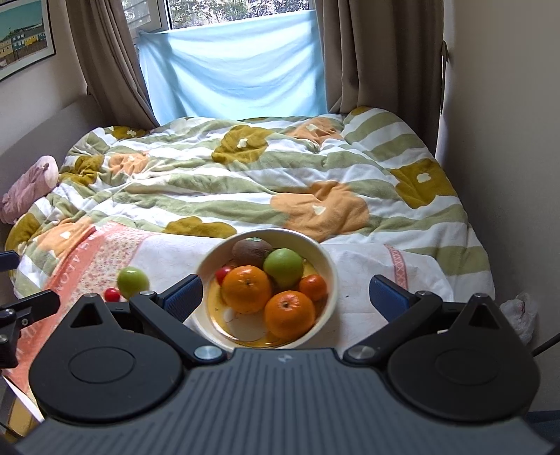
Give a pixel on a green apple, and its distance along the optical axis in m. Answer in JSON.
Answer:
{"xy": [283, 266], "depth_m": 0.323}

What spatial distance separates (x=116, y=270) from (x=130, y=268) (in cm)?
9.9

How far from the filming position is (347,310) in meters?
0.318

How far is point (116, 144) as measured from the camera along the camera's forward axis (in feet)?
3.987

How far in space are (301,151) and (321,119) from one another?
38.1 cm

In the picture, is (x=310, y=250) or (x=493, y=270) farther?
(x=493, y=270)

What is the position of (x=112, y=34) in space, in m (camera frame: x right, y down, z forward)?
(-1.008, -1.066, 1.007)

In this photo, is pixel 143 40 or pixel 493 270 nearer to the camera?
pixel 493 270

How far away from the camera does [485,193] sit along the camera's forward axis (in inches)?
29.97

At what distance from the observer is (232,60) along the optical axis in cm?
130.9

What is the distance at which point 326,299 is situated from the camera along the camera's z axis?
12.21 inches

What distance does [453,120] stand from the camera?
3.199 feet

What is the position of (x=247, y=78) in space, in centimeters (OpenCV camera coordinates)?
(-20.8, -79.9, 137.5)

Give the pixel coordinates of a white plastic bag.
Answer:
[521, 311]

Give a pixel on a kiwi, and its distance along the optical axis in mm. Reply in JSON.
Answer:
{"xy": [251, 252], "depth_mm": 354}

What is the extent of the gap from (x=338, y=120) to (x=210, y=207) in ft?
2.490

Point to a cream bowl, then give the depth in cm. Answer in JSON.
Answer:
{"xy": [328, 269], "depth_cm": 33.4}

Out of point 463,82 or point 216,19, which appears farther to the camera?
point 216,19

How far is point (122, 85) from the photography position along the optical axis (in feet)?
4.072

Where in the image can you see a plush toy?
(32, 182)

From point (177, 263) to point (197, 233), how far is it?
319 millimetres

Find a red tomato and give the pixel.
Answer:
(223, 274)

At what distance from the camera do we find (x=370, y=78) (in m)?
1.001
